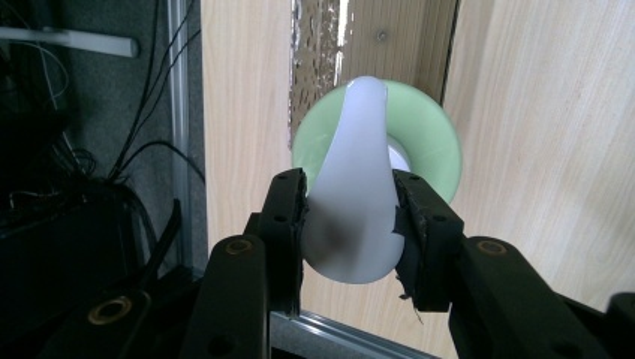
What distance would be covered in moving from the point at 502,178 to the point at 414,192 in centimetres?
33.1

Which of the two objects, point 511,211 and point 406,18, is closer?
point 406,18

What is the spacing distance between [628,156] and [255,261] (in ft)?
1.35

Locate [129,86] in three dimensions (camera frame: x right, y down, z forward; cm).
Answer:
(-80.2, -40.0, 137.6)

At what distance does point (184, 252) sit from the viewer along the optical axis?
1.55 m

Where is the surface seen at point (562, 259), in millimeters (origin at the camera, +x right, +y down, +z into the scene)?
(282, 92, 372)

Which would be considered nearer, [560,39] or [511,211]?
[560,39]

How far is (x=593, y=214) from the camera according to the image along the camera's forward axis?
347 millimetres

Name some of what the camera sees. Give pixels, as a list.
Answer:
- green shoulder (430, 141)

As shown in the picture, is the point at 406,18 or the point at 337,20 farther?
the point at 337,20

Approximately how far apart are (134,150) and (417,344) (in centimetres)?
145.2

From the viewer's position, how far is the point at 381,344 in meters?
1.29

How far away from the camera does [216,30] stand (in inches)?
17.46

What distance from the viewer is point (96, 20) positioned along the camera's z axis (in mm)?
1332

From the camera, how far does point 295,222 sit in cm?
8.2

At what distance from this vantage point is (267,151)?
1.544 feet

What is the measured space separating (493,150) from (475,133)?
0.03 m

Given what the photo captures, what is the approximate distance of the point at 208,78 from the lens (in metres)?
0.47
